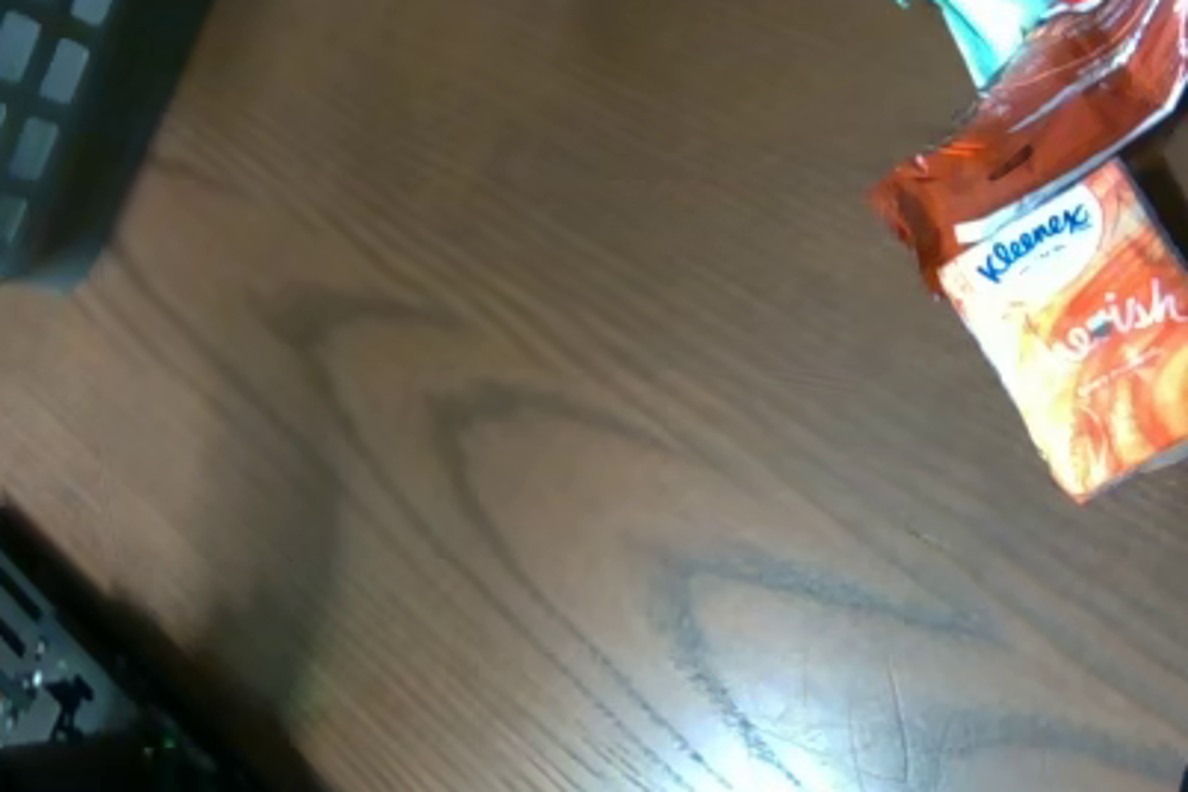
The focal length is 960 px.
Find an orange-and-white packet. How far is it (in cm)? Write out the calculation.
Pixel: (1130, 376)
Endpoints: (1028, 210), (1177, 458)
Size in the image = sqrt((1177 - 1028)^2 + (458 - 210)^2) = 289 px
Actual size: about 7.5 cm
Distance from the camera = focal length * actual size / size in the image = 960 * 7.5 / 289 = 24.9 cm
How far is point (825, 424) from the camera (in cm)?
30.2
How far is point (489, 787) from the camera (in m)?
0.35
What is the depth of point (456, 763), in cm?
35.7
